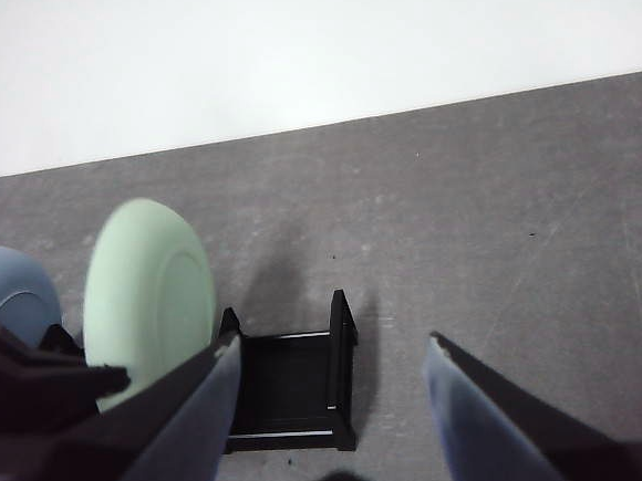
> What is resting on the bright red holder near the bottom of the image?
The holder near the bottom of the image is black rather than bright red, and its visible middle section appears empty.
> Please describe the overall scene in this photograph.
The photograph shows a dark grey, lightly marked surface with a plain white area beyond it. On the left, a pale green rounded dish and a partly visible blue one appear near a black frame-like holder. Blurred gripper fingers extend into view from the lower edge.
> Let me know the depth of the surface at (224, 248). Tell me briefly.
From where the picture was taken, the surface at (224, 248) is about 0.660 m away.
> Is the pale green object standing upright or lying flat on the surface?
The pale green object is standing upright on its edge.
